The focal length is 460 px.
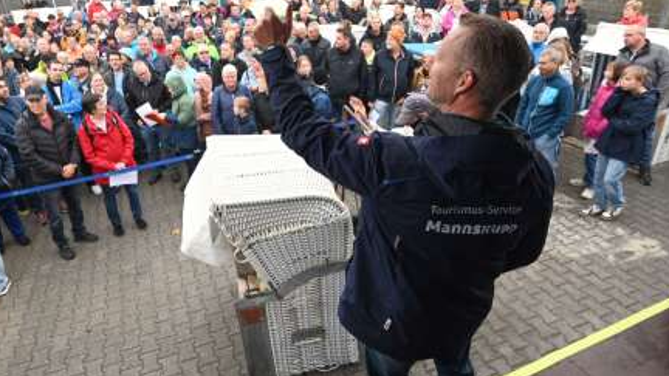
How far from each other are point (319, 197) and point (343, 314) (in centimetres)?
87

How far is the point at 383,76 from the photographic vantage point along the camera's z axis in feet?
24.1

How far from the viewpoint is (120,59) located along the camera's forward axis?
23.6 feet

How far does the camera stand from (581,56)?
30.9 ft

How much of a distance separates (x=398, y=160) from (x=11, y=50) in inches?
468

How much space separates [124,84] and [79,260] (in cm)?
307

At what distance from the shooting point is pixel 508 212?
1.93 meters

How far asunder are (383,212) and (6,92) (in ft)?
19.6

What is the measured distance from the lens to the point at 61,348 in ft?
13.7

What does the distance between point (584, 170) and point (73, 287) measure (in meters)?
7.09

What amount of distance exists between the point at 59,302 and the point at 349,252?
3.58 m

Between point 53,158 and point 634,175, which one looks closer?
point 53,158

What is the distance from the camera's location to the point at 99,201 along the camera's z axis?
6.97m

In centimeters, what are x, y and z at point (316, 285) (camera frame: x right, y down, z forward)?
(-14, 70, 335)

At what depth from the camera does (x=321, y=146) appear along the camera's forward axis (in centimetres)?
182

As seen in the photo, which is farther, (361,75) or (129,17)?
(129,17)

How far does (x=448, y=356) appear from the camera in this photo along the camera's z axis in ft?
7.39

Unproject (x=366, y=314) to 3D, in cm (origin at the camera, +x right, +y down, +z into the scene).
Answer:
(13, 58, 218)

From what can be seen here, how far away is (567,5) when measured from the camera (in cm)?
1012

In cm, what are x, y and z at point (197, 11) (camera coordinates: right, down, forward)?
(-475, -609, 1513)

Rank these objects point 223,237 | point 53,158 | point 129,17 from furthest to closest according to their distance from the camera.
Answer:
point 129,17, point 53,158, point 223,237

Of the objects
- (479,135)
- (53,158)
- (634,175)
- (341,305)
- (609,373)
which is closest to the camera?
(479,135)

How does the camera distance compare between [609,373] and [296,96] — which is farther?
[609,373]
